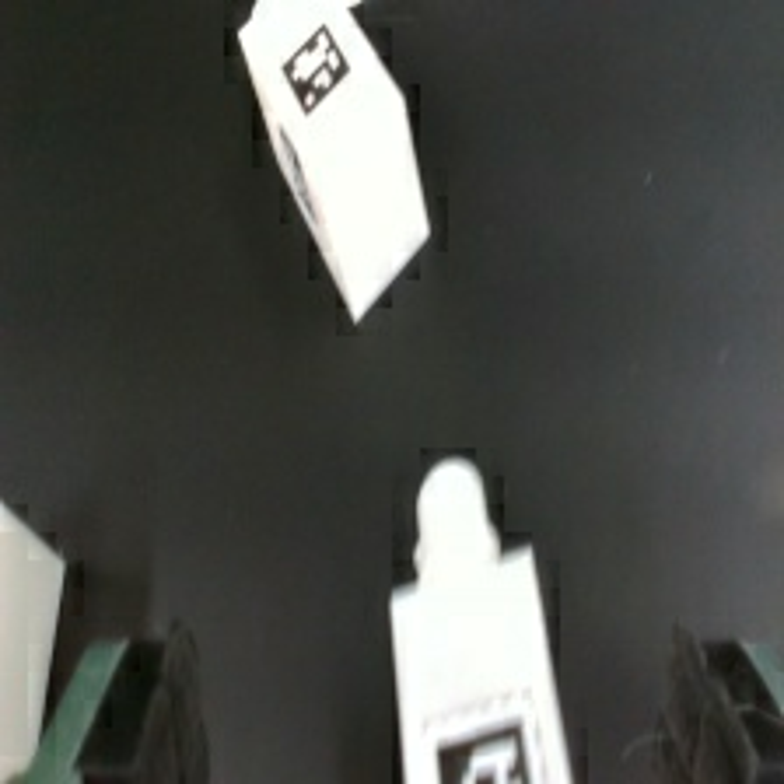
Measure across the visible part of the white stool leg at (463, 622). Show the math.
Actual span ≈ 3.7 cm
Opposite edges: (394, 628), (544, 617)
Span in the image = √((544 - 394)² + (628 - 617)²) = 150 px
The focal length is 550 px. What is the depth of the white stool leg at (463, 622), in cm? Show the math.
Depth = focal length × actual span / span in the image = 550 × 3.7 / 150 = 13.6 cm
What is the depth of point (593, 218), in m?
0.209
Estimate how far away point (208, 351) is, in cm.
22.2
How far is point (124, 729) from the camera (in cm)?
6.9
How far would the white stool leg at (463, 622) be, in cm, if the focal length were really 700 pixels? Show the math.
Depth = focal length × actual span / span in the image = 700 × 3.7 / 150 = 17.3 cm
